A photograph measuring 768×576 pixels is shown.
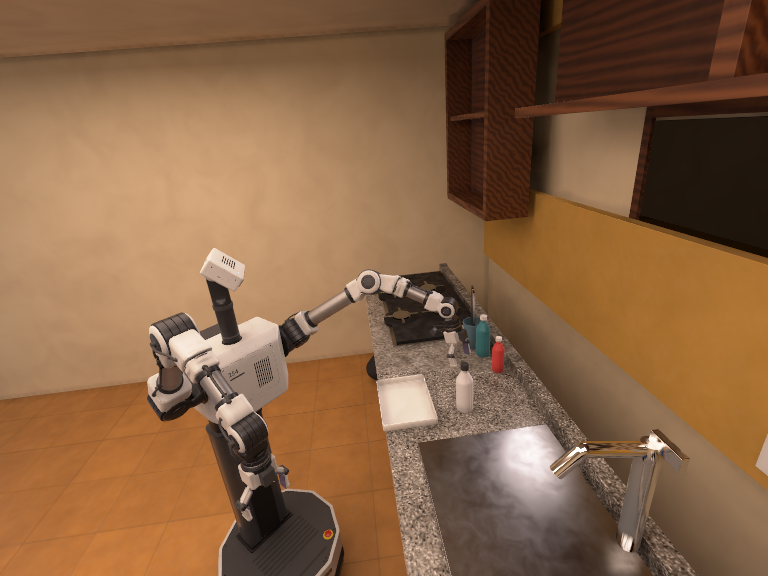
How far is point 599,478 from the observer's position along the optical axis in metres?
1.187

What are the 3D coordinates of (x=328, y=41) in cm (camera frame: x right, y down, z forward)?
(-39.8, -176.8, 274.4)

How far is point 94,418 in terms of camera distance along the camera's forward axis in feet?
10.371

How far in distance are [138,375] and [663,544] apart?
397.4cm

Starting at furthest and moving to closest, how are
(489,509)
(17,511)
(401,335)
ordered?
(17,511) > (401,335) > (489,509)

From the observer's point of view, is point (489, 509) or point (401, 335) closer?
point (489, 509)

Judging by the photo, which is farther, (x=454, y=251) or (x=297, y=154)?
(x=454, y=251)

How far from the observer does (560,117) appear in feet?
6.924

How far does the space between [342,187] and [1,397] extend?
367.9cm

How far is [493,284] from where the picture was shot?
3460 mm

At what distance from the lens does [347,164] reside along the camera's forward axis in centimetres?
307.0

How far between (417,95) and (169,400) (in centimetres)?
271.1

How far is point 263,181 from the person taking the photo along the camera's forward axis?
3.051 meters

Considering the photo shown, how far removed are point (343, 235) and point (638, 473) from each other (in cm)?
270.2

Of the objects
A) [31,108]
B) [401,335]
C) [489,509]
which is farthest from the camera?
[31,108]

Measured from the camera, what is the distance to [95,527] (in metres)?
2.234

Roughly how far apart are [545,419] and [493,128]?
4.923 ft

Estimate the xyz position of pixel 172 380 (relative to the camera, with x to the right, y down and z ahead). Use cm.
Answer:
(-59.3, 25.9, 107.3)

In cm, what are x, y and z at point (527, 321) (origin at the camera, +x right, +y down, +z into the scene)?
(106.4, 24.8, 283.6)

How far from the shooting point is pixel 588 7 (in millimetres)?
1429

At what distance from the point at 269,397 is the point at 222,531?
128.2 centimetres

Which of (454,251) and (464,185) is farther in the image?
(454,251)

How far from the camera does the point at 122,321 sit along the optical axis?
336.2 centimetres
